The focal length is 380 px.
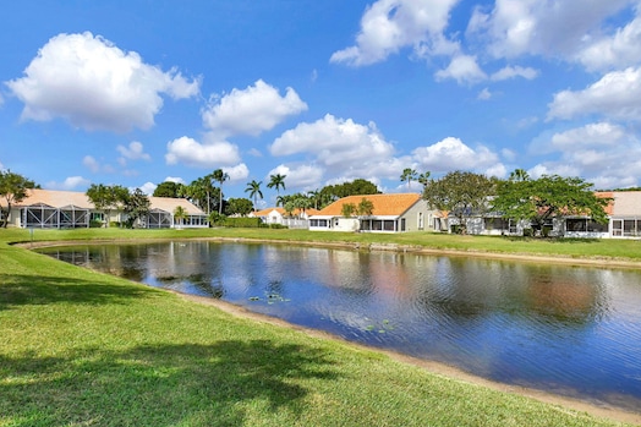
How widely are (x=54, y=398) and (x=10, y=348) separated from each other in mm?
2161

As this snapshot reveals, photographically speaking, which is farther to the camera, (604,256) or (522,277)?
(604,256)

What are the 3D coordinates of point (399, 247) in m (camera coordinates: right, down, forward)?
(8.00, 3.52, 38.63)

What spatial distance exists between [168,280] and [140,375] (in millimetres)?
16183

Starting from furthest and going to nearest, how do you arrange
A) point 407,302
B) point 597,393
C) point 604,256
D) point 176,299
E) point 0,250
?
point 604,256
point 0,250
point 407,302
point 176,299
point 597,393

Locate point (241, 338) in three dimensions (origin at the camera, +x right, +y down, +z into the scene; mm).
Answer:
(-1674, 2639, 7863)

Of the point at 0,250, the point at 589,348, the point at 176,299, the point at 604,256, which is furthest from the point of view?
the point at 604,256

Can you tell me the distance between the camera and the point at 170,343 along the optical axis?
22.3ft

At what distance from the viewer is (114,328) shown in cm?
731

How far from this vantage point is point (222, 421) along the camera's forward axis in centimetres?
400

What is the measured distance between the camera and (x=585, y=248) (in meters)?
32.4

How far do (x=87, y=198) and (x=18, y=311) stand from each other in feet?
202

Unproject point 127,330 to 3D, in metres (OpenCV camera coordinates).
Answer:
(-3.80, 2.32, 7.28)

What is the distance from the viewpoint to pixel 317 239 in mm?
47165

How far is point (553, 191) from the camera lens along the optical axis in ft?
130

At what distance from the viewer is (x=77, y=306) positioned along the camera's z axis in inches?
346

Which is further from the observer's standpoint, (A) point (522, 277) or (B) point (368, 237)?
(B) point (368, 237)

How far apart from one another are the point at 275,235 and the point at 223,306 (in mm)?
38028

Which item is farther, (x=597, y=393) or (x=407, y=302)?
(x=407, y=302)

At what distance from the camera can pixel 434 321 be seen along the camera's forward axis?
13.3 metres

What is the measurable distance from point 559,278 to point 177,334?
22.8 m

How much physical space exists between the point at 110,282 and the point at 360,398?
1334 cm

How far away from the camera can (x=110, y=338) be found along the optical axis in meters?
6.62
